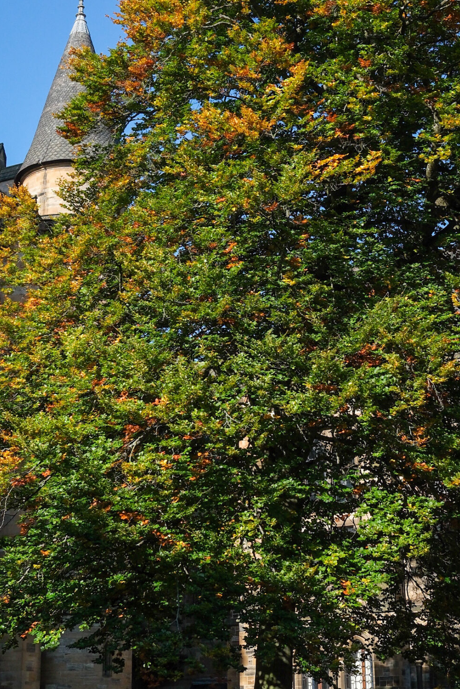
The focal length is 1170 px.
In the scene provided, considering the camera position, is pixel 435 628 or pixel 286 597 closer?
pixel 286 597

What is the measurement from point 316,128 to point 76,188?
16.5 feet

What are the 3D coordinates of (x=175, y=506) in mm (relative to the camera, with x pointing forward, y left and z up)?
(15169, 692, -2069)

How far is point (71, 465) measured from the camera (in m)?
16.0

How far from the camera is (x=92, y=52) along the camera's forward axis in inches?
772

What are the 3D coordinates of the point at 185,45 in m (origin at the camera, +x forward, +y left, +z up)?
(18.36, 0.71, 4.73)

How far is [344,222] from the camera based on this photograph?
1806cm

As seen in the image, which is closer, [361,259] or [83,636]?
[361,259]

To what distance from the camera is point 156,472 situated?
50.6ft

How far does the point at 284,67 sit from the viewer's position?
17101mm

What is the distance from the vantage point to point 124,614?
1632 centimetres

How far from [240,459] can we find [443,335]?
3.28 meters

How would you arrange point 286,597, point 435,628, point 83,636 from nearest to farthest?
point 286,597 < point 435,628 < point 83,636

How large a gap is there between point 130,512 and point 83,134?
290 inches

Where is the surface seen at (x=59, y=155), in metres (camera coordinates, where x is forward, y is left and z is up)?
(36.96, 5.39, 5.99)

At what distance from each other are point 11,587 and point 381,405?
19.7ft

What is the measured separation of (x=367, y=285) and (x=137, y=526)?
4870mm

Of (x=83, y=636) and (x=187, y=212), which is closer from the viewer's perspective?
(x=187, y=212)

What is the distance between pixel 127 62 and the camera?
1886cm

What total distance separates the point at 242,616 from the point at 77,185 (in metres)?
8.09

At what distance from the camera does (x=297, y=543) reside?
52.5 ft

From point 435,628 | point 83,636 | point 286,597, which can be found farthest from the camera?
point 83,636

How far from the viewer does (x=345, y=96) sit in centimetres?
1673
